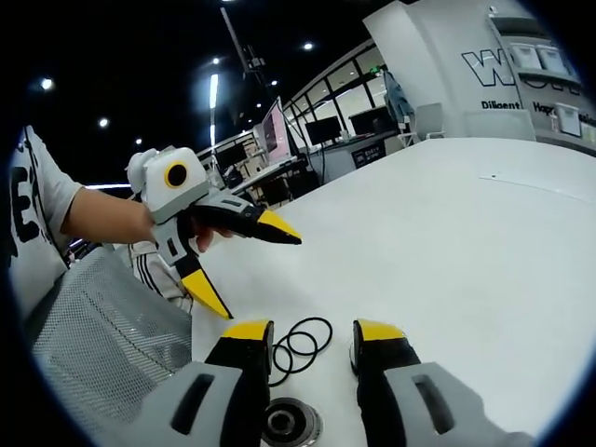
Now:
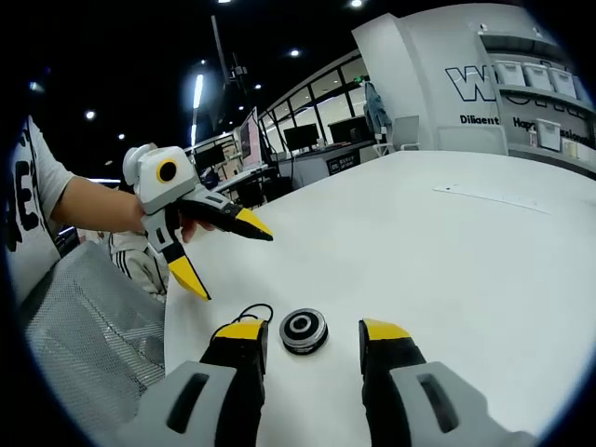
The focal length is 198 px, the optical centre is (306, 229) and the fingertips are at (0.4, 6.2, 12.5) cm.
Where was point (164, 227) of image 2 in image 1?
[176, 237]
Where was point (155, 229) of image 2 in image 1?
[166, 240]
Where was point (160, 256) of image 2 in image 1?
[173, 270]
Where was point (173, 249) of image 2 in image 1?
[187, 262]
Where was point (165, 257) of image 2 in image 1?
[178, 271]
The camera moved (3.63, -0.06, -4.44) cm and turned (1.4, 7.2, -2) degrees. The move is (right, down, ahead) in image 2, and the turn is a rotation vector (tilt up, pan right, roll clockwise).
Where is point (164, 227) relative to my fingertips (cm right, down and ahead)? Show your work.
Match in image 1: (176, 237)
Lens distortion: too large to triangulate
Estimated depth ≈ 17.7 cm
Right of the camera ≈ -15.6 cm
Down from the camera ≈ -0.2 cm
Offset = (right, down, depth) − fingertips = (-15.6, -0.2, 17.7) − (0.4, 6.2, 12.5) = (-16.0, -6.4, 5.2) cm
Between the fingers? no
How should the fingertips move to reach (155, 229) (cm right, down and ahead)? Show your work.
Match in image 1: (166, 240)
Lens distortion: too large to triangulate
Estimated depth ≈ 17.2 cm
Right of the camera ≈ -16.7 cm
Down from the camera ≈ 0.0 cm
Offset = (right, down, depth) − fingertips = (-16.7, 0.0, 17.2) − (0.4, 6.2, 12.5) = (-17.1, -6.2, 4.7) cm
Between the fingers? no
